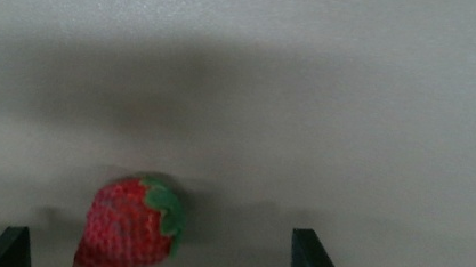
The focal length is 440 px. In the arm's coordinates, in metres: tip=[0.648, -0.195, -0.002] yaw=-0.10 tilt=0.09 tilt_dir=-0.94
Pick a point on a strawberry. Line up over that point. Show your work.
Strawberry: at (127, 228)
Going straight down, the gripper lands at: (161, 238)
Offset right in the image ≈ -0.011 m
Offset up in the image ≈ 0.012 m
Image right, in the arm's axes = (cos(yaw), sin(yaw)) = (cos(-0.10), sin(-0.10)) = (0.995, -0.100)
Image up, in the arm's axes = (-sin(yaw), cos(yaw)) = (0.100, 0.995)
Move = offset right * image right + offset up * image up = -0.011 * (0.995, -0.100) + 0.012 * (0.100, 0.995) = (-0.010, 0.013) m
Goal = tip + move = (0.648, -0.195) + (-0.010, 0.013) = (0.638, -0.182) m
Distance to move = sqrt((-0.010)^2 + 0.013^2) = 0.016 m
Already lined up (within 0.02 m)? 0.016 < 0.02, so yes
